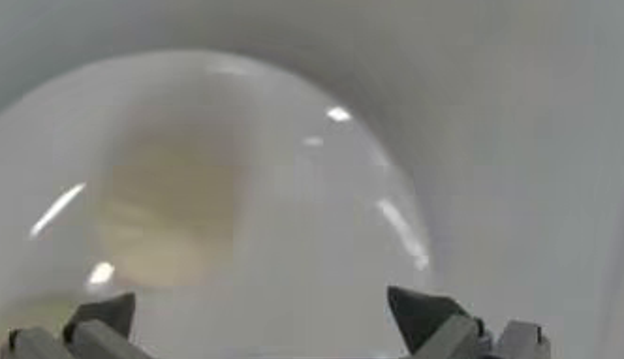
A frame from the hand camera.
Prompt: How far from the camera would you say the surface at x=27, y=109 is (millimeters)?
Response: 288

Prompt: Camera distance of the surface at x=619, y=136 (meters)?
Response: 0.472

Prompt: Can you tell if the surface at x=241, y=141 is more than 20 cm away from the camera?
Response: yes

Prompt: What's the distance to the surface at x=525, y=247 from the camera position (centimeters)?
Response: 44.9

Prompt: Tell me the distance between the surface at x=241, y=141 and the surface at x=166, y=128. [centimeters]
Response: 4.4

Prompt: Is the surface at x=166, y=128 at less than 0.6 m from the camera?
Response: yes

